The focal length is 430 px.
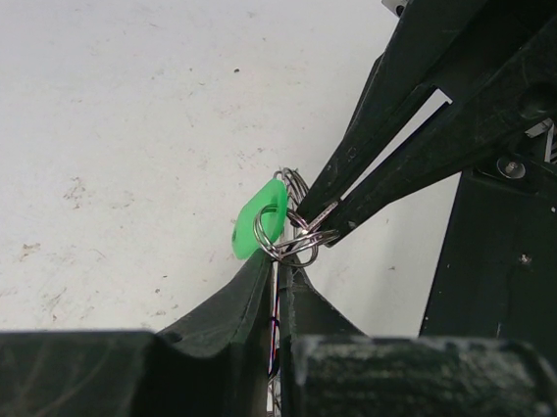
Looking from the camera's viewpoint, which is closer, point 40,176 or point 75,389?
point 75,389

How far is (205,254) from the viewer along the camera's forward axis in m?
0.39

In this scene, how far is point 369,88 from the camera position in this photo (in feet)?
0.41

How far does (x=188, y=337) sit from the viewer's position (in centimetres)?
7.5

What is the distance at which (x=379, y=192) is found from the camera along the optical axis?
132mm

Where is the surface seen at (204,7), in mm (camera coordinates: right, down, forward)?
(-101, -277, 587)

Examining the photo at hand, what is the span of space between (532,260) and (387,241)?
5.46 inches

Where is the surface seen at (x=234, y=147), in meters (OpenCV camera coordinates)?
(-0.047, -0.066, 0.460)

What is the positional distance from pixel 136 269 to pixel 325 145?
0.23 metres

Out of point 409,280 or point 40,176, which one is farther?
point 40,176

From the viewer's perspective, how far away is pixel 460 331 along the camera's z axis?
1.172ft

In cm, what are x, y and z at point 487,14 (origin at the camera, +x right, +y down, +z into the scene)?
(5.8, -5.4, 11.4)

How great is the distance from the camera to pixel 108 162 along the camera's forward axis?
44.6 cm

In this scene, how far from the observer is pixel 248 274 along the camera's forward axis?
117 millimetres

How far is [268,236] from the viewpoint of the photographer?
137mm

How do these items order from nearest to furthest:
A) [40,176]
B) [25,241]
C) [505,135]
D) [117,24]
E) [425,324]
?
[505,135]
[425,324]
[25,241]
[40,176]
[117,24]

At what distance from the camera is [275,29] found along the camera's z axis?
1.856 ft

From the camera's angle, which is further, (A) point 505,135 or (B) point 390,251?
(B) point 390,251

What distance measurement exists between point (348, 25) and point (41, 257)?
1.532 feet

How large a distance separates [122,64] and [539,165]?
49.5cm

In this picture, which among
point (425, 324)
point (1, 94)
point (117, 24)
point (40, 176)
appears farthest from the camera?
point (117, 24)

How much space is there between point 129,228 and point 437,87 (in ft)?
1.12

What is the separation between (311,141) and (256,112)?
7.4cm
